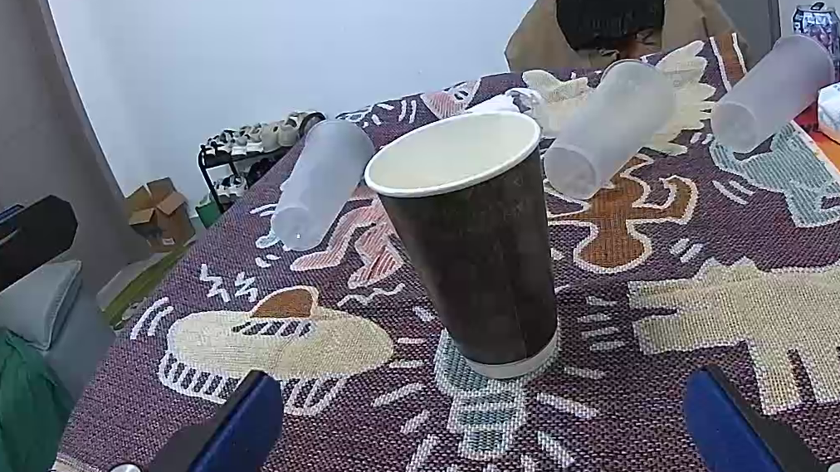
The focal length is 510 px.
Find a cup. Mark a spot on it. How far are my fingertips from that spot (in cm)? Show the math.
Where the fingertips would meet: pixel (484, 365), depth ≈ 12.9 cm
Cup: pixel (461, 192), depth ≈ 21.2 cm
Ahead = object depth − fingertip depth = 21.2 − 12.9 = 8.3 cm
Right of the fingertips ≈ -0.9 cm
Down from the fingertips ≈ -5.0 cm
Total distance = √(ahead² + right² + down²) = √(8.3² + (-0.9)² + (-5.0)²) = 9.7 cm
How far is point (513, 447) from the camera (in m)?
0.245
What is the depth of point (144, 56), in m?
2.073
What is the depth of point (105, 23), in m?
1.984
